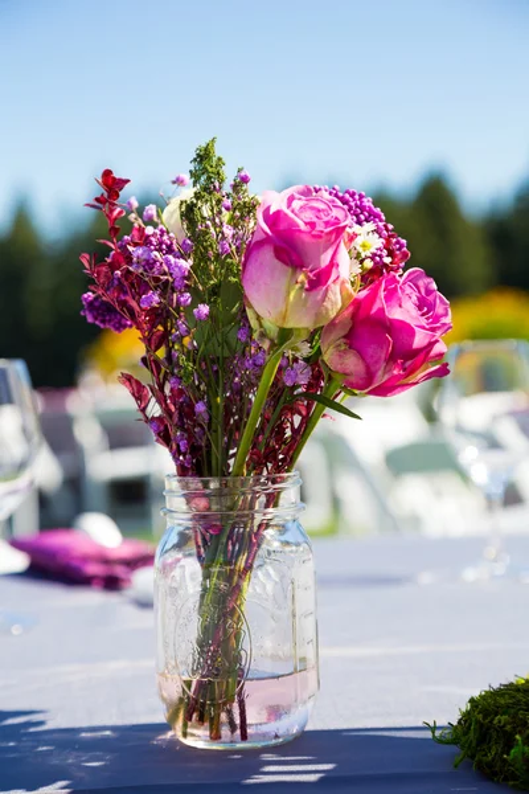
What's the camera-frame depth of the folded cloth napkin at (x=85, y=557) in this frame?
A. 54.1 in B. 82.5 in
A. 54.1 in
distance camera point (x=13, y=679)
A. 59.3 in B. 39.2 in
B. 39.2 in
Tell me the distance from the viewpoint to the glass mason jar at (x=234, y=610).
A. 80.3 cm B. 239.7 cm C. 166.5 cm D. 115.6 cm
A. 80.3 cm
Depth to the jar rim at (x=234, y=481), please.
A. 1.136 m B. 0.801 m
B. 0.801 m
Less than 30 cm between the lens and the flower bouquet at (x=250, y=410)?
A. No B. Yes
A. No
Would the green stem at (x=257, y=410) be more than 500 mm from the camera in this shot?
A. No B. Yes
B. Yes
